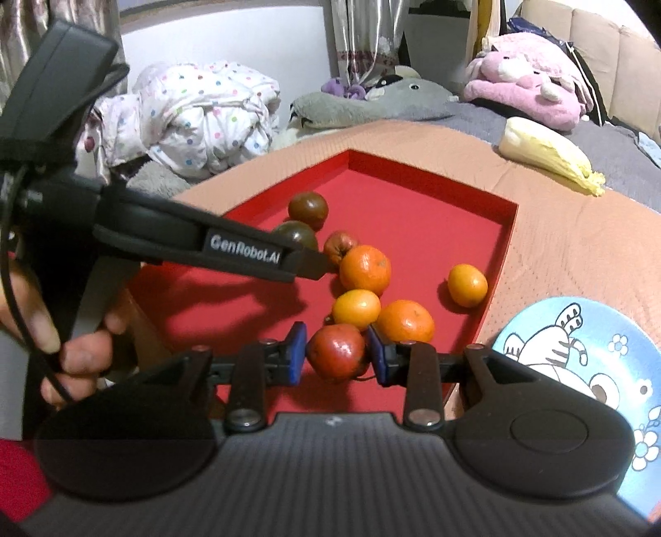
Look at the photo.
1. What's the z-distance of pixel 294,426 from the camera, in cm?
About 5.5 centimeters.
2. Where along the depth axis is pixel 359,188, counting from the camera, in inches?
Its depth is about 15.1 inches.
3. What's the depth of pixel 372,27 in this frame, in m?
1.194 meters, roughly.
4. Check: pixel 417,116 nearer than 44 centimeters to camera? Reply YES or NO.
NO
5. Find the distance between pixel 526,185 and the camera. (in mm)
Approximately 390 millimeters.
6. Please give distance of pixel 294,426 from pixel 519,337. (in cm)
Approximately 20.2 centimeters.
